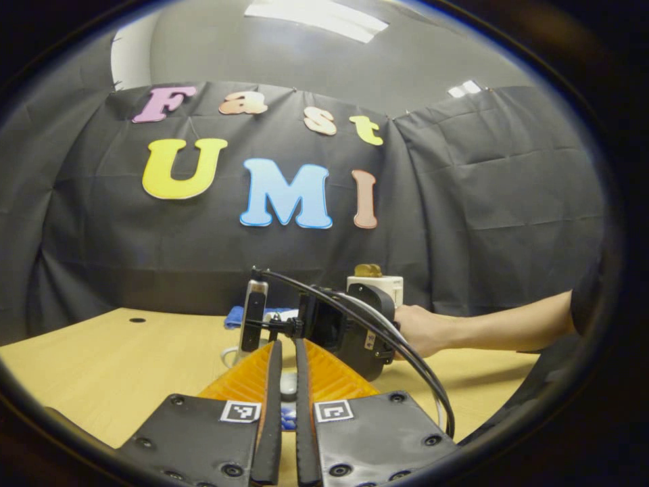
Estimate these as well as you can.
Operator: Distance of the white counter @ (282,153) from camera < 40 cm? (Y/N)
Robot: can't see any white counter
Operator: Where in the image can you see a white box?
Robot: (385,284)
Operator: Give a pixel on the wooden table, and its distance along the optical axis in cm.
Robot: (121,365), 20 cm
